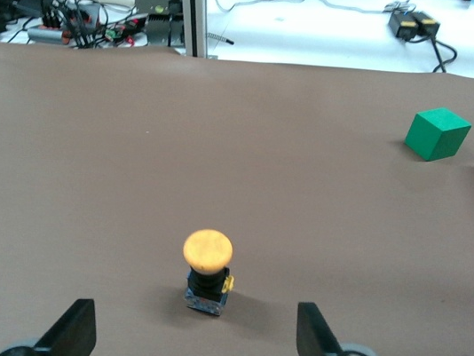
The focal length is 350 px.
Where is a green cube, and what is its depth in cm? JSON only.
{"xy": [438, 133], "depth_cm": 44.0}
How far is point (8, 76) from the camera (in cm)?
65.1
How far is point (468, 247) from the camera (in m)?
0.36
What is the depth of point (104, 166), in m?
0.46
